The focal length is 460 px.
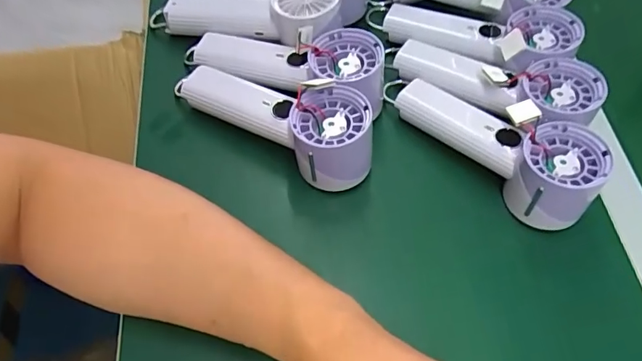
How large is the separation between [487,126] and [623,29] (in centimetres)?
38.3

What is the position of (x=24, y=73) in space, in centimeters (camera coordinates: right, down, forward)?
(-30.4, -10.9, 47.3)

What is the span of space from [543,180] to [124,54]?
1.364 ft

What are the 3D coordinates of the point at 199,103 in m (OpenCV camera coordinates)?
(-0.108, -0.068, 0.410)

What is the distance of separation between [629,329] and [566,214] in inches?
3.66

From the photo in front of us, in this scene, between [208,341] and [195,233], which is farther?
[208,341]

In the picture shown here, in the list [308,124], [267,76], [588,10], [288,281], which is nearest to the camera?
[288,281]

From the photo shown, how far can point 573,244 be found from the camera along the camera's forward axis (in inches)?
14.32

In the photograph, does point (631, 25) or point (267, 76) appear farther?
point (631, 25)

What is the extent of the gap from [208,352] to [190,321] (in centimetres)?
3.9

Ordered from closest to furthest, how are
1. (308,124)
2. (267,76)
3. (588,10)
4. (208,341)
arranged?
(208,341) < (308,124) < (267,76) < (588,10)

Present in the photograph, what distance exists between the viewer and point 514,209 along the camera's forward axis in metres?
0.373

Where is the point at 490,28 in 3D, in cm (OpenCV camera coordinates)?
(15.8, -14.2, 43.8)

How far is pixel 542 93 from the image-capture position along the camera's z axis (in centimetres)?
39.3

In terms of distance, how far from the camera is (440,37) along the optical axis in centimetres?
44.6

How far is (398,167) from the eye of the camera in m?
0.427

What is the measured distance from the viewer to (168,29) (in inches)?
18.14

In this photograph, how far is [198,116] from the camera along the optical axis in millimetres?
419

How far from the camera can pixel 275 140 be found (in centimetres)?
38.8

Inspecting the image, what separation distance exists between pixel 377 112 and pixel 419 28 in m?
0.103

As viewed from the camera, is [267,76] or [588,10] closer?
[267,76]

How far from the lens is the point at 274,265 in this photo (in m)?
0.286

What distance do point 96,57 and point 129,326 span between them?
0.284 m
